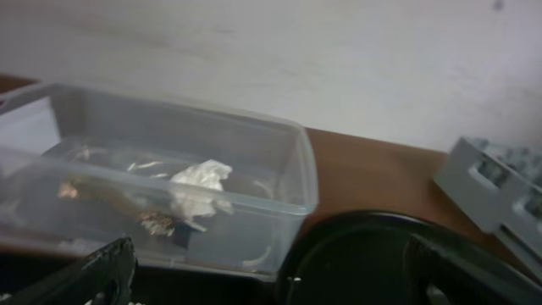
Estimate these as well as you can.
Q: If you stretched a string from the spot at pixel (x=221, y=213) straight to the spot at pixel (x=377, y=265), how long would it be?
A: 21.3 centimetres.
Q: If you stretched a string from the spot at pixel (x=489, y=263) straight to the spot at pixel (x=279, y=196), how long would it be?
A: 29.7 centimetres.
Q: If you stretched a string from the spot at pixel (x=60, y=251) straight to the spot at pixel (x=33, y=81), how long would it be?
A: 47.3 centimetres.
